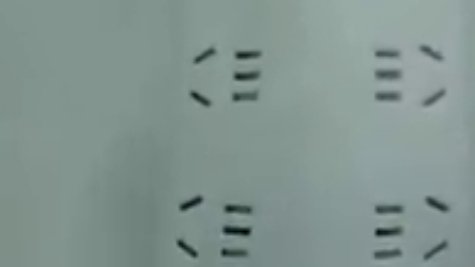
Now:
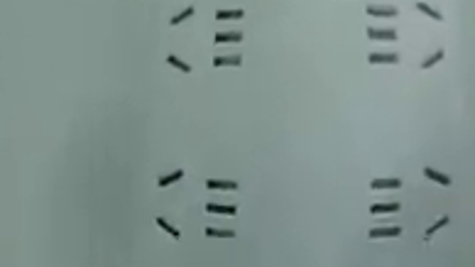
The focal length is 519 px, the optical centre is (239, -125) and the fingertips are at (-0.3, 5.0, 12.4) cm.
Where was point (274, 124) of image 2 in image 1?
[288, 155]
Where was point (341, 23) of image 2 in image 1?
[351, 64]
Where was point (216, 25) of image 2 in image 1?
[235, 65]
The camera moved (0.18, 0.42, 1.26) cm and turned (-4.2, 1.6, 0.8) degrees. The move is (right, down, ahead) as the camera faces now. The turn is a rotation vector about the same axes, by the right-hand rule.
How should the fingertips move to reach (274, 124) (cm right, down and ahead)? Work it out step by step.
Same point in image 1: (288, 155)
Lens distortion: too large to triangulate
Estimated depth ≈ 11.9 cm
Right of the camera ≈ 0.9 cm
Down from the camera ≈ 6.2 cm
From the fingertips = (right, down, depth) - fingertips = (0.9, 6.2, 11.9) - (-0.3, 5.0, 12.4) = (1.2, 1.2, -0.5) cm
Between the fingers? maybe
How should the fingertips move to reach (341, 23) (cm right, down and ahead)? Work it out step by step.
Same point in image 1: (351, 64)
Lens distortion: too large to triangulate
Estimated depth ≈ 13.0 cm
Right of the camera ≈ 2.7 cm
Down from the camera ≈ 3.8 cm
From the fingertips = (right, down, depth) - fingertips = (2.7, 3.8, 13.0) - (-0.3, 5.0, 12.4) = (3.0, -1.2, 0.6) cm
Between the fingers? maybe
